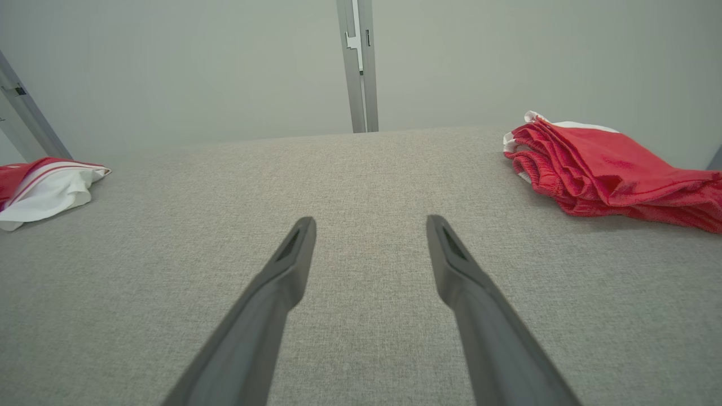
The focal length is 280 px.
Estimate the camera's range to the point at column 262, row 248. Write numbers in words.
twenty-six centimetres
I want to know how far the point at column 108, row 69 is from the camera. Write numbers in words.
seventy-three centimetres
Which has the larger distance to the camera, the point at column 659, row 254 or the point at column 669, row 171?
the point at column 669, row 171
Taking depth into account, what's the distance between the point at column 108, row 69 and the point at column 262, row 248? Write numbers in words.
eighty-eight centimetres
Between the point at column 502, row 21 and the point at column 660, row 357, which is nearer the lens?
the point at column 660, row 357
